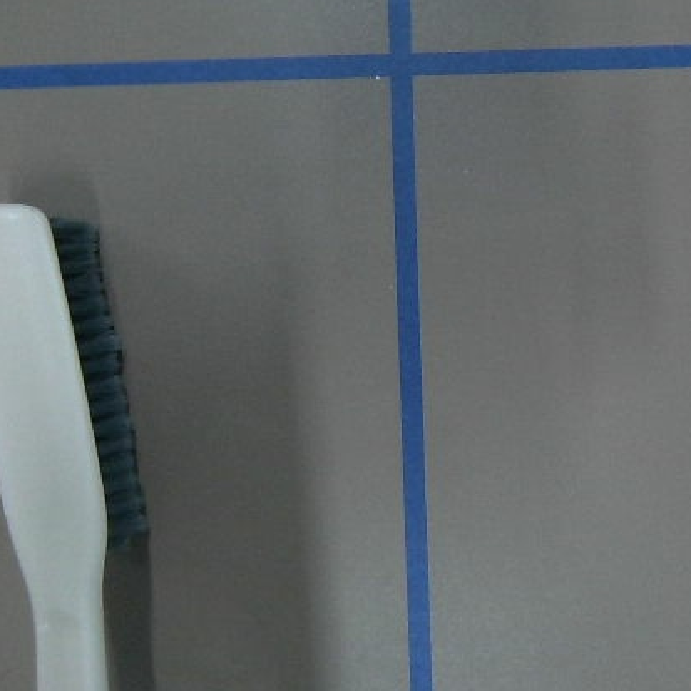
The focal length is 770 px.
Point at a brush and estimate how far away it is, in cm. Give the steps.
Location: (44, 343)
Edges: (2, 504), (137, 481)
Size in the image = √((137 - 2)² + (504 - 481)²) = 137 px
Physical size ≈ 5.7 cm
Depth = focal length × physical size / size in the image = 770 × 5.7 / 137 = 32.0 cm
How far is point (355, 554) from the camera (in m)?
0.35
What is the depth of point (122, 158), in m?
0.34
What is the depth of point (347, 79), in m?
0.34
